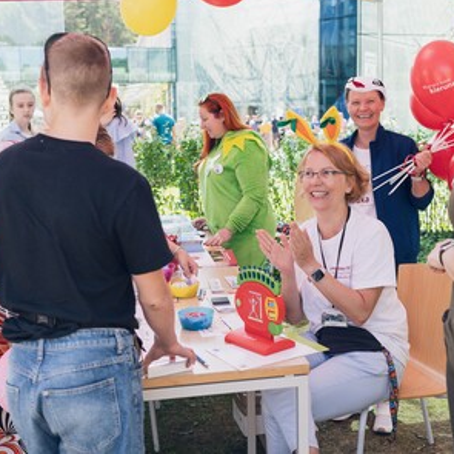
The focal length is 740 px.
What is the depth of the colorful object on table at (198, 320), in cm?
244.3
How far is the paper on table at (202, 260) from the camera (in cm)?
350.0
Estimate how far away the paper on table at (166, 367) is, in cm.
206.6
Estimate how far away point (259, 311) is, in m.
2.231
